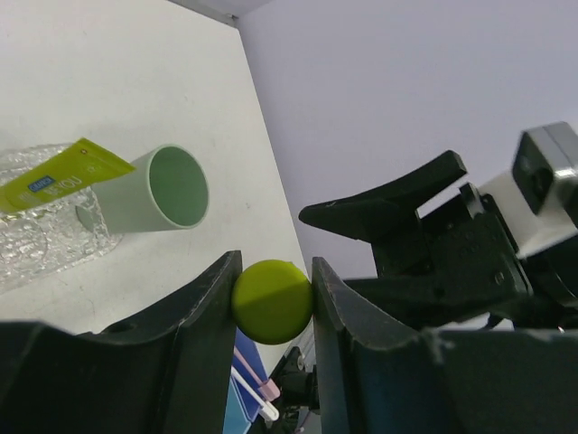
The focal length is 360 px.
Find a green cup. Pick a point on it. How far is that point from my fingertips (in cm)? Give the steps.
Where the fingertips would meet: pixel (275, 262), depth ≈ 14.9 cm
Green cup: pixel (163, 196), depth ≈ 41.3 cm
Ahead = object depth − fingertip depth = 41.3 − 14.9 = 26.4 cm
Right of the fingertips ≈ -13.8 cm
Down from the fingertips ≈ -4.5 cm
Total distance = √(ahead² + right² + down²) = √(26.4² + (-13.8)² + (-4.5)²) = 30.1 cm
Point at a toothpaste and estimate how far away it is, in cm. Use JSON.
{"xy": [85, 163], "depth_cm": 26.2}
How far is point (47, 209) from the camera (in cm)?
36.3
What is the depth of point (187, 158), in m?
0.38
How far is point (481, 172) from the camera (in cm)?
74.0
